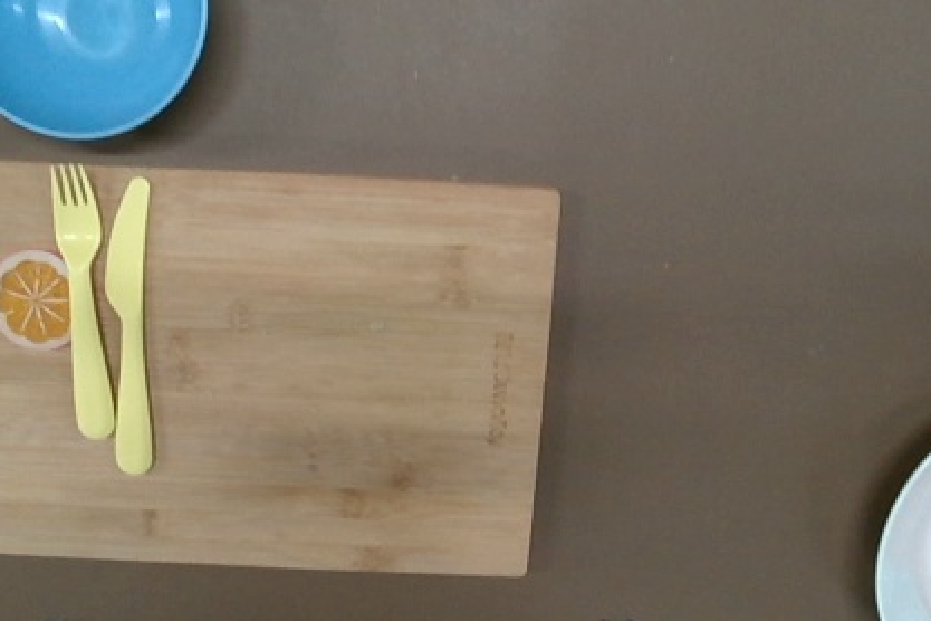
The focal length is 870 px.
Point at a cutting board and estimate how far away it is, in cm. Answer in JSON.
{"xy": [349, 327], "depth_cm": 50.2}
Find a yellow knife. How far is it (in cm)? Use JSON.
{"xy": [135, 447], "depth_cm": 51.1}
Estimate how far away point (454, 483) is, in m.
0.522
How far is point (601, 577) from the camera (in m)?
0.549
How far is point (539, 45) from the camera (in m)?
0.485
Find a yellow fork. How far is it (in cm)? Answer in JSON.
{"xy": [74, 204], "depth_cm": 48.3}
